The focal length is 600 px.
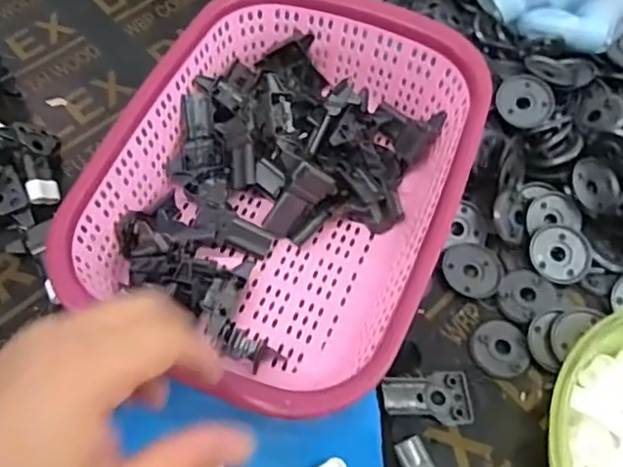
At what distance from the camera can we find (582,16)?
53.2 cm

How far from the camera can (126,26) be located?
548 mm

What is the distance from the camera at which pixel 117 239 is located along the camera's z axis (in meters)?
0.417

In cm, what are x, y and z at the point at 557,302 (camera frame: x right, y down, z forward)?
(17.1, 4.8, 45.3)

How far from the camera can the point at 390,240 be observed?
45.5 centimetres

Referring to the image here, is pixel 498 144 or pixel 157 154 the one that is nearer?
pixel 157 154

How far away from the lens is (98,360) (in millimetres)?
205

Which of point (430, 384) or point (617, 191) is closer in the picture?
point (430, 384)

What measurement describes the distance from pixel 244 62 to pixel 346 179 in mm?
146

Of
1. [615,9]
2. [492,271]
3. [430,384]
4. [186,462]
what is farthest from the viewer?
[615,9]

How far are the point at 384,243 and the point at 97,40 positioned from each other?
1.073 feet

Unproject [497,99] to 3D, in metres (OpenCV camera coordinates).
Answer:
(0.146, -0.108, 0.498)

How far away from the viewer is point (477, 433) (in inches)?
16.56

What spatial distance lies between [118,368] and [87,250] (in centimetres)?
19.5

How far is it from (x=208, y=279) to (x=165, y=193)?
3.15 inches

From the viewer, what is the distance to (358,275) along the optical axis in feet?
1.455

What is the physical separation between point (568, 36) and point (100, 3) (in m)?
0.425

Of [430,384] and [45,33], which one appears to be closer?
[430,384]

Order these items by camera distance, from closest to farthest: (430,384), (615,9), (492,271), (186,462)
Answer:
(186,462)
(430,384)
(492,271)
(615,9)

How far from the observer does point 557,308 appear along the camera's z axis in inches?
17.64

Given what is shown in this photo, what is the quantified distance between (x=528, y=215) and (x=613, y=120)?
0.099m

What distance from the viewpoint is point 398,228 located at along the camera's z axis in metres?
0.457

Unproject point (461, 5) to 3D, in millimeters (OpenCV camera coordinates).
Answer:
(140, -217, 582)
